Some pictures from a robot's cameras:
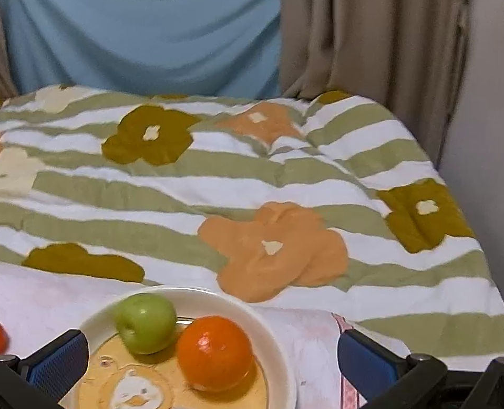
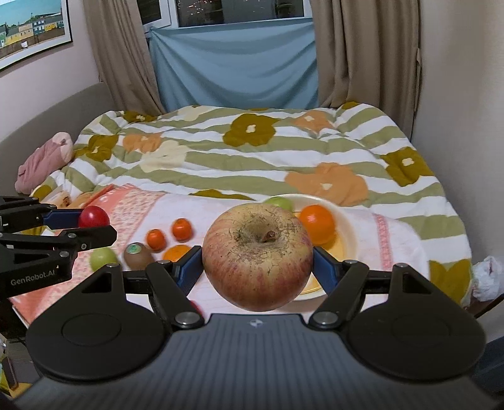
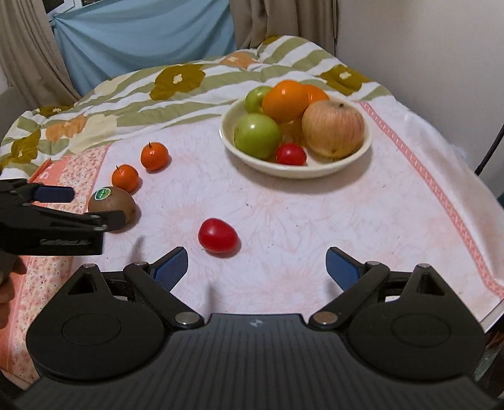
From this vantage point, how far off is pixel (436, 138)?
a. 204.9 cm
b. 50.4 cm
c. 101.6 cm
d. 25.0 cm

d.

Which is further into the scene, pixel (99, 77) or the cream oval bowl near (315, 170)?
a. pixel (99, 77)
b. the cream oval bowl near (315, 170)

a.

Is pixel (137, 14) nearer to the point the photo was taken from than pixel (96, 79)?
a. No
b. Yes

b.

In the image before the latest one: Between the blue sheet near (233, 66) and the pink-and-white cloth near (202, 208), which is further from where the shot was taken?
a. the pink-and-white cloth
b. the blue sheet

b.

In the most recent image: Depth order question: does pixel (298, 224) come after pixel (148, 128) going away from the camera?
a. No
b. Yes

a.

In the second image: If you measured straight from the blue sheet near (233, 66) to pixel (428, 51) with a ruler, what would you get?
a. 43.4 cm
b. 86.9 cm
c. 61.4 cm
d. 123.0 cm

d.

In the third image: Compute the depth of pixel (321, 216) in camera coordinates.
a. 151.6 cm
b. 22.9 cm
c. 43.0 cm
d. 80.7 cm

b.

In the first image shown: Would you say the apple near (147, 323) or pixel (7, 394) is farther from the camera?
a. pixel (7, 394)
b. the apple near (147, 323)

b.

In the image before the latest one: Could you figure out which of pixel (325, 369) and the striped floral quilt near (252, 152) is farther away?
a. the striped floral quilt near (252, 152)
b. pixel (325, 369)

a.

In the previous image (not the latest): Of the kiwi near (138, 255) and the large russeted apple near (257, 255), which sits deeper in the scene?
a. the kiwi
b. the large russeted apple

a.

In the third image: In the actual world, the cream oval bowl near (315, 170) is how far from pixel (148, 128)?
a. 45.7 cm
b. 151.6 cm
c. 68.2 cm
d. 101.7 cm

c.

